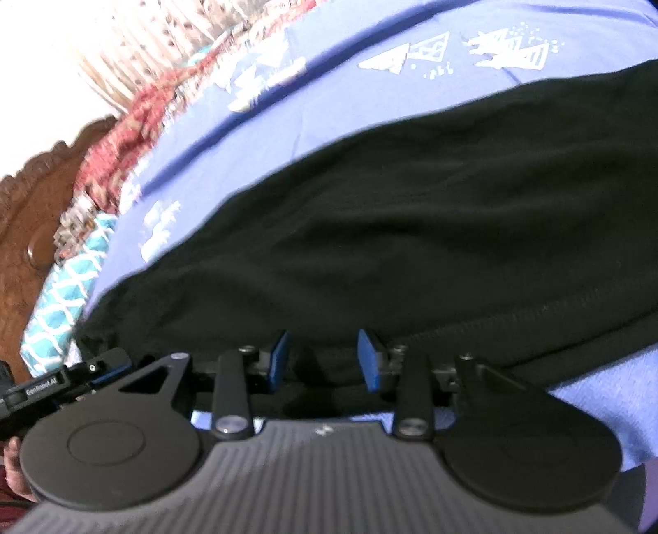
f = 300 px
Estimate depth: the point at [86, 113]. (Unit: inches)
Depth: 38.1 inches.
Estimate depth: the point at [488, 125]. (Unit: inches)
Depth: 5.7 inches.
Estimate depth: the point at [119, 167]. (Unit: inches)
Depth: 29.9 inches.
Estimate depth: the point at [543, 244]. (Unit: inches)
Depth: 4.3 inches.
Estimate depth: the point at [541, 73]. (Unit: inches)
Depth: 6.6 inches.
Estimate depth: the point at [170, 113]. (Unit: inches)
Depth: 26.4 inches.
